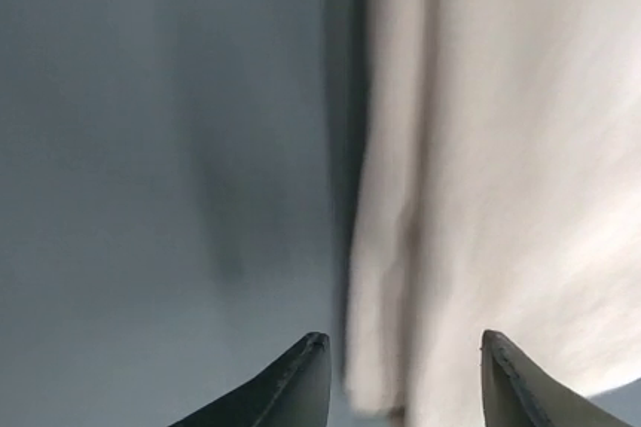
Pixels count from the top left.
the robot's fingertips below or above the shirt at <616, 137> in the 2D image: below
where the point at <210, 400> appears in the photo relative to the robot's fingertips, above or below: below
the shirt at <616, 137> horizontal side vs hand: right
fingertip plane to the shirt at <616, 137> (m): 0.06
